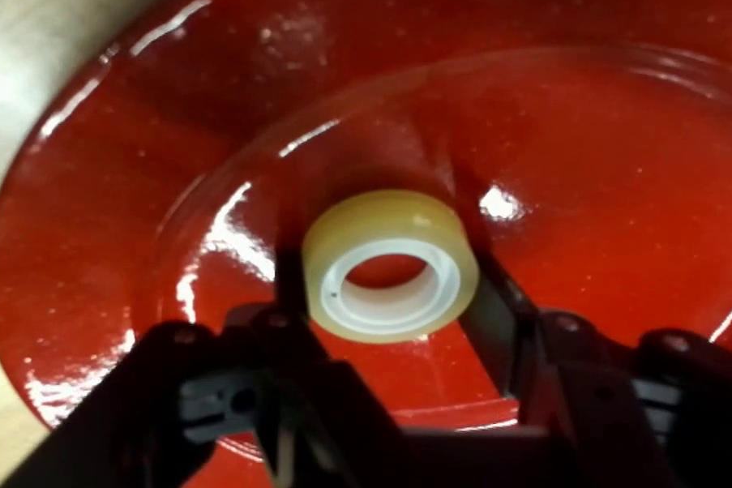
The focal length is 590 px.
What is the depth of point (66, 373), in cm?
18.5
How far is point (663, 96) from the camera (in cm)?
13.4
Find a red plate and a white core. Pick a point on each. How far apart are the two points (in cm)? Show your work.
Red plate: at (75, 230), depth ≈ 14.9 cm
White core: at (345, 303), depth ≈ 15.9 cm
Offset across the image ≈ 7.1 cm
Depth offset = 15.9 - 14.9 = 1.0 cm
Straight-line distance = sqrt(offset across the image^2 + depth offset^2) = sqrt(7.1^2 + 1.0^2) = 7.2 cm
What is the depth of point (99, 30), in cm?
12.5
